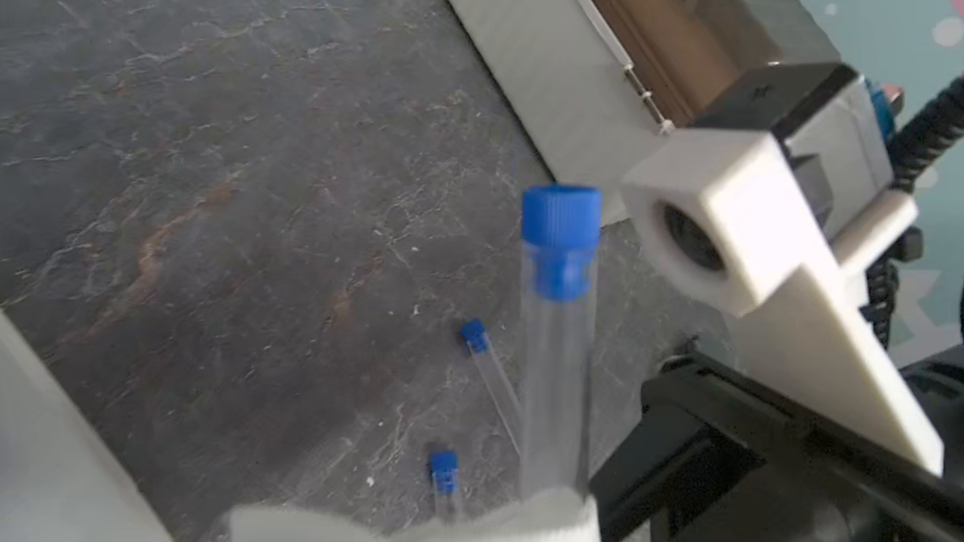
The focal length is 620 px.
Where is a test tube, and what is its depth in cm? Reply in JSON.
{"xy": [561, 210], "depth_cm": 11.5}
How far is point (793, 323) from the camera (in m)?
0.14
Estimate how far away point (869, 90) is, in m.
0.13
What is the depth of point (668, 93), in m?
0.48
